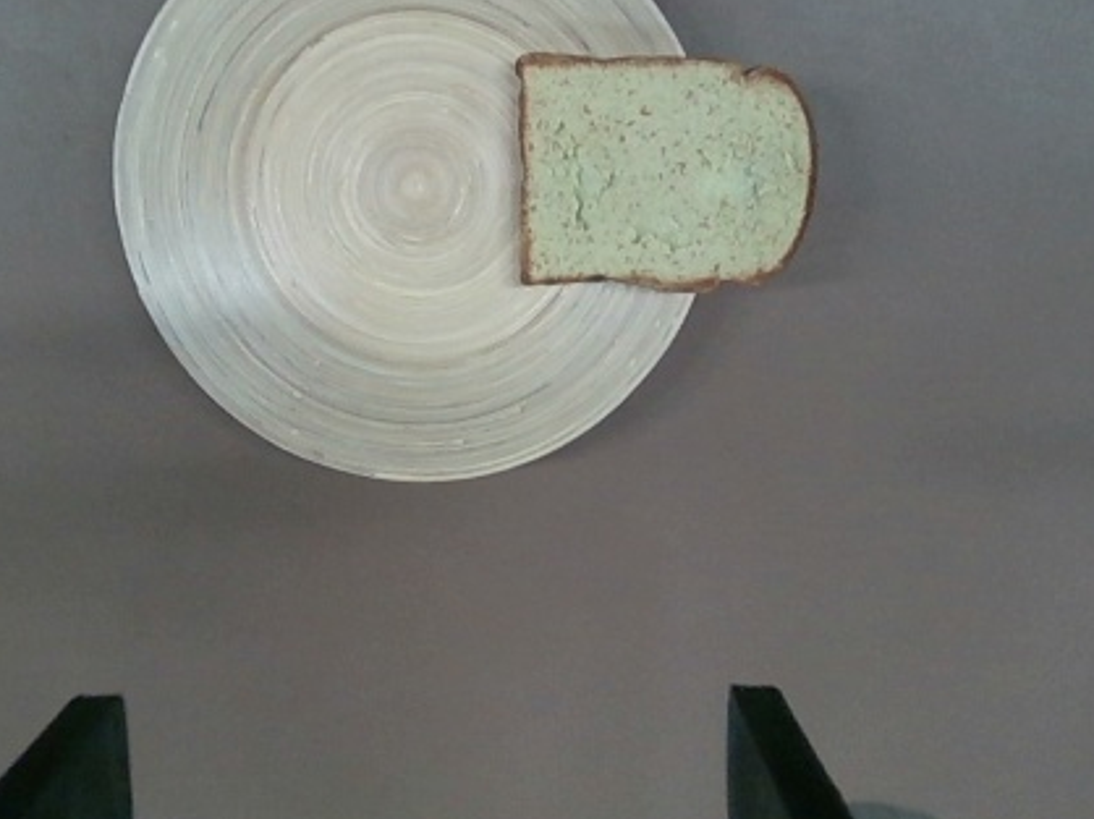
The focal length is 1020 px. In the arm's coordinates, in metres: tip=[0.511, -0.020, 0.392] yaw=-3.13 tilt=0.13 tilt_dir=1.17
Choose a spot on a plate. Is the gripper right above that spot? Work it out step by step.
Plate: pixel (317, 158)
Spot straight below the gripper: (516, 289)
Offset right in the image ≈ -0.104 m
Offset up in the image ≈ 0.071 m
Image right, in the arm's axes = (cos(yaw), sin(yaw)) = (cos(-3.13), sin(-3.13)) = (-1.000, -0.012)
Image up, in the arm's axes = (-sin(yaw), cos(yaw)) = (0.012, -1.000)
Move = offset right × image right + offset up × image up = -0.104 × (-1.000, -0.012) + 0.071 × (0.012, -1.000) = (0.105, -0.070) m
Target = tip + move = (0.511, -0.020) + (0.105, -0.070) = (0.616, -0.090) m
Distance to move = √(0.105² + (-0.070)²) = 0.126 m
Lined up (within 0.02 m)? 0.126 ≥ 0.02, so no
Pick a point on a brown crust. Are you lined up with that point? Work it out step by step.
Brown crust: pixel (532, 58)
Spot straight below the gripper: (516, 289)
Offset right in the image ≈ 0.010 m
Offset up in the image ≈ 0.119 m
Image right, in the arm's axes = (cos(yaw), sin(yaw)) = (cos(-3.13), sin(-3.13)) = (-1.000, -0.012)
Image up, in the arm's axes = (-sin(yaw), cos(yaw)) = (0.012, -1.000)
Move = offset right × image right + offset up × image up = 0.010 × (-1.000, -0.012) + 0.119 × (0.012, -1.000) = (-0.009, -0.119) m
Target = tip + move = (0.511, -0.020) + (-0.009, -0.119) = (0.502, -0.139) m
Distance to move = √((-0.009)² + (-0.119)²) = 0.119 m
Lined up (within 0.02 m)? 0.119 ≥ 0.02, so no
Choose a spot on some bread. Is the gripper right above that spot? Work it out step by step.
Bread: pixel (666, 163)
Spot straight below the gripper: (516, 289)
Offset right in the image ≈ 0.074 m
Offset up in the image ≈ 0.068 m
Image right, in the arm's axes = (cos(yaw), sin(yaw)) = (cos(-3.13), sin(-3.13)) = (-1.000, -0.012)
Image up, in the arm's axes = (-sin(yaw), cos(yaw)) = (0.012, -1.000)
Move = offset right × image right + offset up × image up = 0.074 × (-1.000, -0.012) + 0.068 × (0.012, -1.000) = (-0.073, -0.069) m
Target = tip + move = (0.511, -0.020) + (-0.073, -0.069) = (0.438, -0.089) m
Distance to move = √((-0.073)² + (-0.069)²) = 0.100 m
Lined up (within 0.02 m)? 0.100 ≥ 0.02, so no
